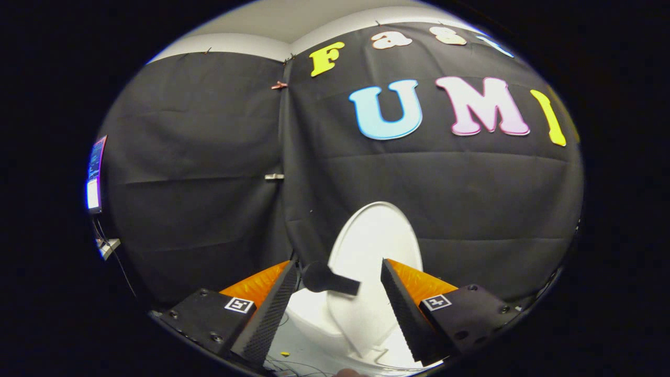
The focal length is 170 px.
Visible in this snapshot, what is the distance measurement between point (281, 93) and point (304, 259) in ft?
4.64

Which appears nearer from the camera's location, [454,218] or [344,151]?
[454,218]

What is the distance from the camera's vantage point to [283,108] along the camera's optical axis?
1.02 meters

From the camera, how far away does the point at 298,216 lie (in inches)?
43.11

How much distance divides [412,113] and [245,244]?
1212 millimetres

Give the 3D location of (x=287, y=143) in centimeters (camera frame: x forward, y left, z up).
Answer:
(102.5, 33.1, 38.1)

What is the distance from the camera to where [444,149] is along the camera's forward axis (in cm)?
57.9

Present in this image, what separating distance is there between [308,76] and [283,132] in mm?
526

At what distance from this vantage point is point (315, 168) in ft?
3.30

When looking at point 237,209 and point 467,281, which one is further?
point 237,209

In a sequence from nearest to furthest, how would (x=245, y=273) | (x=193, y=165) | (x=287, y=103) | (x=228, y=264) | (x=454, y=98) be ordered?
1. (x=454, y=98)
2. (x=193, y=165)
3. (x=228, y=264)
4. (x=245, y=273)
5. (x=287, y=103)

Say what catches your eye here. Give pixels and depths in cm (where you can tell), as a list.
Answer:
- dark handle (327,279)
- black cloth wall (210,156): 70.0 cm
- white toilet lid (374,246)
- lit screen (95,175)

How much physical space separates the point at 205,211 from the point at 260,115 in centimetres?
74.5

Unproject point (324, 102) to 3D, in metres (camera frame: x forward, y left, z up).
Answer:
(0.895, 0.086, 0.641)

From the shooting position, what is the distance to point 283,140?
1.03 m

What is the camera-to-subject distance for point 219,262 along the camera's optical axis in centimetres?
74.3

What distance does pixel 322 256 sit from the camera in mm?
1109

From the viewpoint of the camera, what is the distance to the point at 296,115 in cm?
101.5
